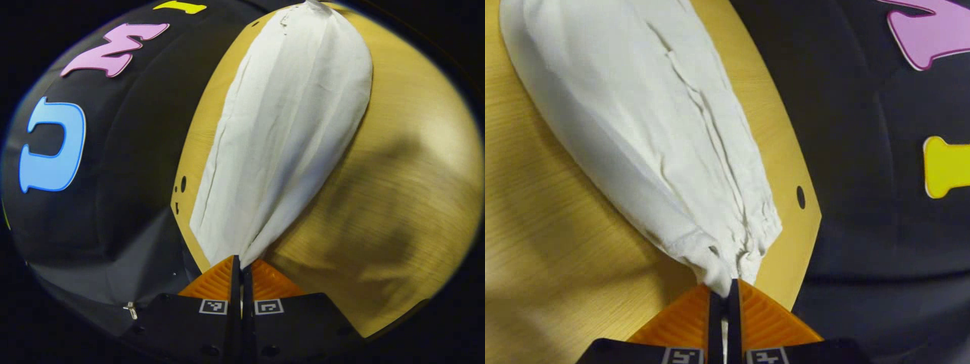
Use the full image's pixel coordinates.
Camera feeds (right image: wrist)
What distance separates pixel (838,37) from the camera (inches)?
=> 16.2 inches from the camera.
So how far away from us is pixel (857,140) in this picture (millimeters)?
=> 524 millimeters from the camera.
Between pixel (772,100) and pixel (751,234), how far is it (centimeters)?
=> Straight line: 39.1 centimeters.
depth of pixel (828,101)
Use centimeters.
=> The depth is 51.9 centimeters.
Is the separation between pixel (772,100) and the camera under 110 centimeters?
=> Yes
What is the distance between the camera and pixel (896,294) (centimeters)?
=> 49.3 centimeters, roughly.
